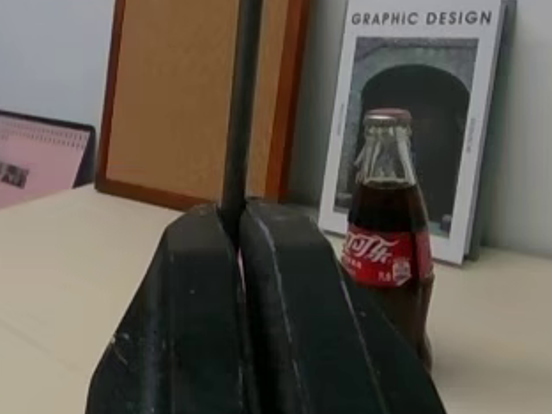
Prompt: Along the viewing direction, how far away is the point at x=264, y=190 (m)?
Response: 0.765 meters

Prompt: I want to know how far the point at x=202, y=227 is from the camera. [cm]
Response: 8.9 centimeters

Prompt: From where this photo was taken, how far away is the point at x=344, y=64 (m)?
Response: 0.730 meters

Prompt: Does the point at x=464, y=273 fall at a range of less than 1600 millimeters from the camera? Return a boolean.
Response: true

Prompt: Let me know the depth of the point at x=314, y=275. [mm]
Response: 76 millimeters

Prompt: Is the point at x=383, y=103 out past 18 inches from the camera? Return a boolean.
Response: true

